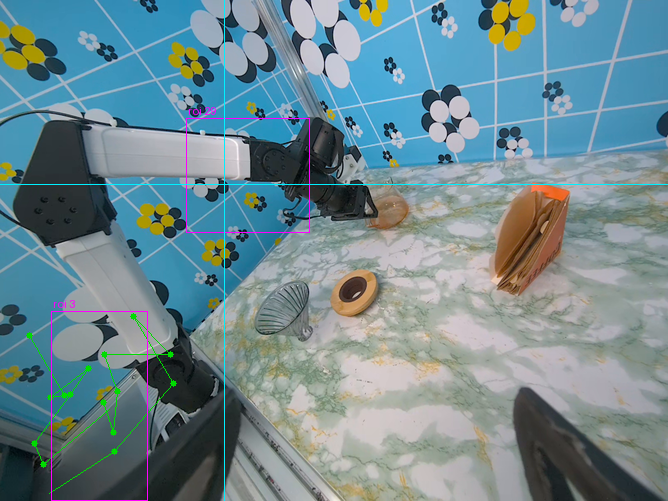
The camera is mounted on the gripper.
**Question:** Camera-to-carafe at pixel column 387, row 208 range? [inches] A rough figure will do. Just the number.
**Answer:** 26

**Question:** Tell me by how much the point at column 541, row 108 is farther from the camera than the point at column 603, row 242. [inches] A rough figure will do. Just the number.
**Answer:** 7

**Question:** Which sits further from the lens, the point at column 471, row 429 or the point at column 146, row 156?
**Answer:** point at column 146, row 156

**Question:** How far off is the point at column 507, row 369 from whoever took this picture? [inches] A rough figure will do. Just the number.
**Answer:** 13

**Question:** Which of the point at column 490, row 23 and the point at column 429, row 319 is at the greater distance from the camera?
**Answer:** point at column 490, row 23

